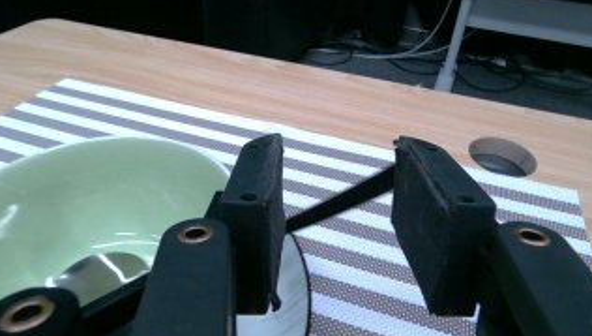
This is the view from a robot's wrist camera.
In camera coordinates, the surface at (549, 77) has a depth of 1778 millimeters.
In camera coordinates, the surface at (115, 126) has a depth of 333 millimeters.
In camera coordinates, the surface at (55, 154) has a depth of 192 millimeters.
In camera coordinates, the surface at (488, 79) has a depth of 1755 millimeters.
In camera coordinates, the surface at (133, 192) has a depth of 208 millimeters.
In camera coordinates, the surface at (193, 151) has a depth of 190 millimeters.
